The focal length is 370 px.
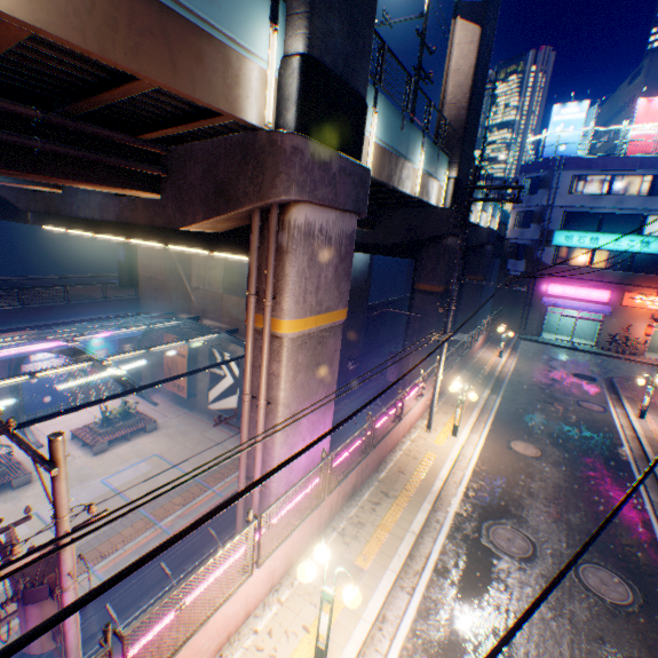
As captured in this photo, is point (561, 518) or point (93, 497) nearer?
point (561, 518)

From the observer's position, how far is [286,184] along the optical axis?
7842mm

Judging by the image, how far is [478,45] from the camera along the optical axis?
17876mm

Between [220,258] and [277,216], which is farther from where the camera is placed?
[220,258]

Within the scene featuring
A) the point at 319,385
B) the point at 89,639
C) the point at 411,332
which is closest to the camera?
the point at 319,385

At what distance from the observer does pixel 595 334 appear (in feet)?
113

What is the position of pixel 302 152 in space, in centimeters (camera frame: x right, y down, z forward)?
(-58, -383, 785)

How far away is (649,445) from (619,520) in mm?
6526

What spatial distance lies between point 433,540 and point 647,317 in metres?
32.2

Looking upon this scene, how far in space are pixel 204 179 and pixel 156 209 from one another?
2.08 m

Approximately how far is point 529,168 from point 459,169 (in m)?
20.1

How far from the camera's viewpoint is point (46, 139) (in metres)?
7.38

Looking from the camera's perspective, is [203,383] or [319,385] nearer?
[319,385]

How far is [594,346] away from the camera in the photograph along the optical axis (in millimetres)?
32877

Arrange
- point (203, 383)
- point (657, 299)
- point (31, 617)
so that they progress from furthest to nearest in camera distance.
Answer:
point (657, 299)
point (203, 383)
point (31, 617)

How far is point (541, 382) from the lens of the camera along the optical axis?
22750 millimetres

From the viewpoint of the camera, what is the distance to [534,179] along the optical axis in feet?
113

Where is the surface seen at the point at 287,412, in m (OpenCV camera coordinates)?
(-1.12, 2.22, 9.86)

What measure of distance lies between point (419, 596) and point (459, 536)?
2.38 metres

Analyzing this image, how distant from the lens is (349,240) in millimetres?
10589

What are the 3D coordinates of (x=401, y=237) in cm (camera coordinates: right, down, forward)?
(405, -522, 2069)

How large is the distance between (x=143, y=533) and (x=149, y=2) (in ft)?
59.6

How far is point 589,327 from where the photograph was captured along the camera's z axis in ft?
116
